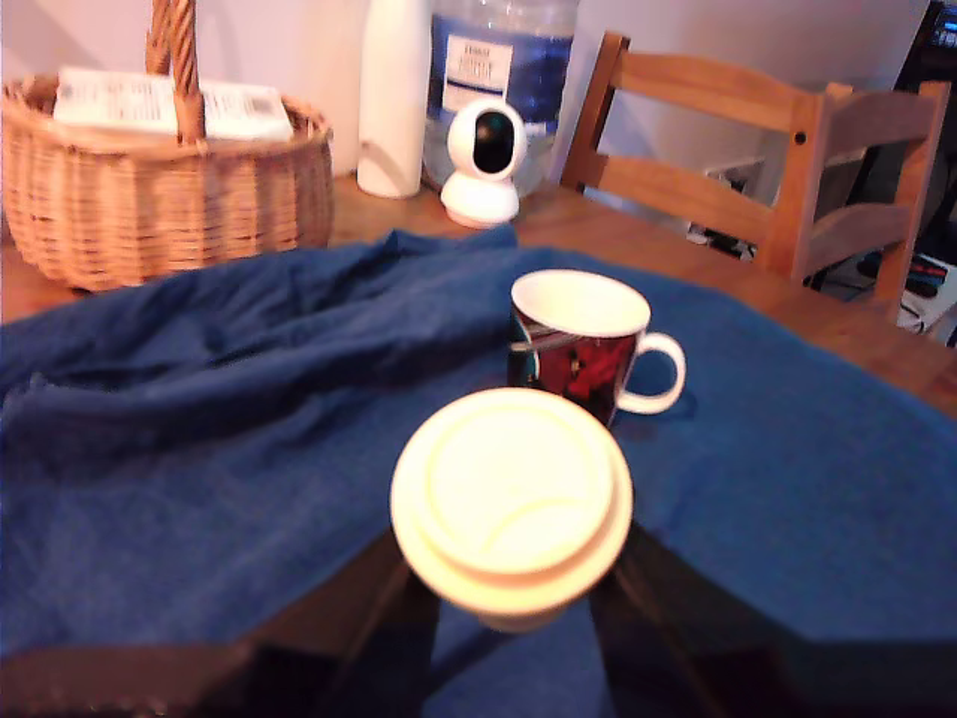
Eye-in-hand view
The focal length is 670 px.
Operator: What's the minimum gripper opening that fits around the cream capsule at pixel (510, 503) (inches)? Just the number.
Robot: 1.3
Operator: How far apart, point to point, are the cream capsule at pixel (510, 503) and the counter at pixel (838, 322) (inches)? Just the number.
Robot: 23.8
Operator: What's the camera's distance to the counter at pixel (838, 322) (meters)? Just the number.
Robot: 0.608
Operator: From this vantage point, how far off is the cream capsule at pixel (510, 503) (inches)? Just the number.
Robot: 3.7
